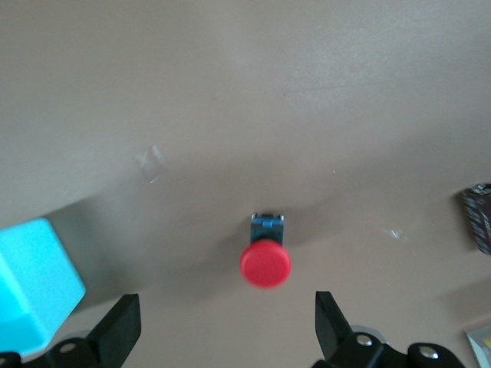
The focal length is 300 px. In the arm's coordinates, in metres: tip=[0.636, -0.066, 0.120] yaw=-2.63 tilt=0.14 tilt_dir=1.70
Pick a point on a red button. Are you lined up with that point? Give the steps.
Red button: at (265, 261)
Going straight down, the gripper lands at: (244, 221)
Gap right in the picture ~ 0.019 m
Gap up in the picture ~ -0.006 m
Picture right, in the arm's axes = (cos(yaw), sin(yaw)) = (cos(-2.63), sin(-2.63)) = (-0.872, -0.490)
Picture up, in the arm's axes = (-sin(yaw), cos(yaw)) = (0.490, -0.872)
Move = gap right * picture right + gap up * picture up = 0.019 * (-0.872, -0.490) + (-0.006) * (0.490, -0.872) = (-0.020, -0.004) m
New position = tip + move = (0.636, -0.066) + (-0.020, -0.004) = (0.616, -0.070) m
Length of the move = sqrt((-0.020)**2 + (-0.004)**2) = 0.02040 m
Lined up (within 0.02 m)? 0.02040 >= 0.02, so no
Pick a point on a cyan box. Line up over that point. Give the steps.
Cyan box: at (41, 287)
Going straight down, the gripper lands at: (244, 221)
Gap right in the picture ~ -0.179 m
Gap up in the picture ~ -0.045 m
Picture right, in the arm's axes = (cos(yaw), sin(yaw)) = (cos(-2.63), sin(-2.63)) = (-0.872, -0.490)
Picture up, in the arm's axes = (-sin(yaw), cos(yaw)) = (0.490, -0.872)
Move = gap right * picture right + gap up * picture up = -0.179 * (-0.872, -0.490) + (-0.045) * (0.490, -0.872) = (0.134, 0.127) m
New position = tip + move = (0.636, -0.066) + (0.134, 0.127) = (0.770, 0.061) m
Length of the move = sqrt(0.134**2 + 0.127**2) = 0.185 m
Lined up before the move (within 0.02 m)? 0.185 >= 0.02, so no
